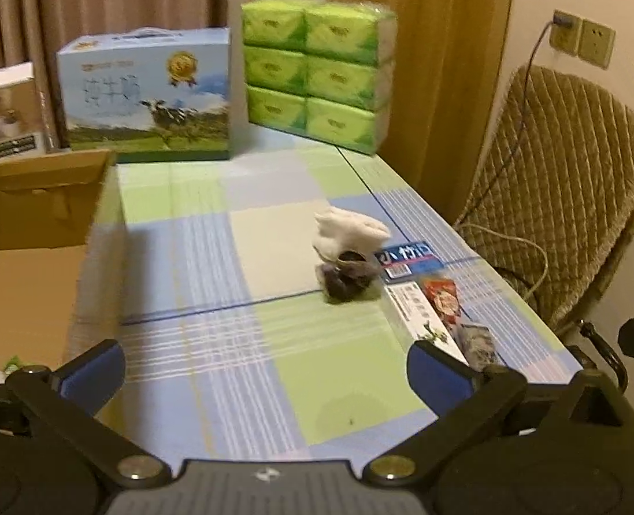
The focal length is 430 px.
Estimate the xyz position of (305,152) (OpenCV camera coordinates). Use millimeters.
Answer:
(-19, -182, 741)

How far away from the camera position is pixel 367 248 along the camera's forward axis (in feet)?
1.553

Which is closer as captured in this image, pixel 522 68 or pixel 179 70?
pixel 179 70

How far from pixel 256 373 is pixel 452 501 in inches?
13.66

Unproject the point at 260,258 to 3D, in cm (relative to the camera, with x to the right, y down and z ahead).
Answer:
(-6.7, 0.1, 51.1)

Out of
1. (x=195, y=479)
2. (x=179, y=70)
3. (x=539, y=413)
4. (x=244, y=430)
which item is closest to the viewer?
(x=195, y=479)

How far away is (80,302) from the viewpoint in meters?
0.255

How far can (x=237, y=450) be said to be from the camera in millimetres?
318

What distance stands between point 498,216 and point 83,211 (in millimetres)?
907

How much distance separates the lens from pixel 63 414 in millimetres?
70

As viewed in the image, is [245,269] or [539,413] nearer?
[539,413]

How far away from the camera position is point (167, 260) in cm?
49.0

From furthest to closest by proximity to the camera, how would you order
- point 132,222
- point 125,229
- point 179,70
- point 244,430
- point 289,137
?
point 289,137
point 179,70
point 132,222
point 125,229
point 244,430

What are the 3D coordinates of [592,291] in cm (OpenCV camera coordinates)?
(64.4, 8.3, 85.7)

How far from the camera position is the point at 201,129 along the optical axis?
0.651 metres

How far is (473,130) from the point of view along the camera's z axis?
1.071 metres

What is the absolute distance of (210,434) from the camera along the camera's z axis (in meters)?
0.327

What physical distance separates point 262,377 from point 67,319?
0.214m

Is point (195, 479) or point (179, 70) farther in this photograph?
point (179, 70)

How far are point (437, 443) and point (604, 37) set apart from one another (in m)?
0.972

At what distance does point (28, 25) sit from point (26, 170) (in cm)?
112.7

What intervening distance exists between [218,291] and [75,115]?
401 millimetres

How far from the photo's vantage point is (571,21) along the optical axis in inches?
28.68
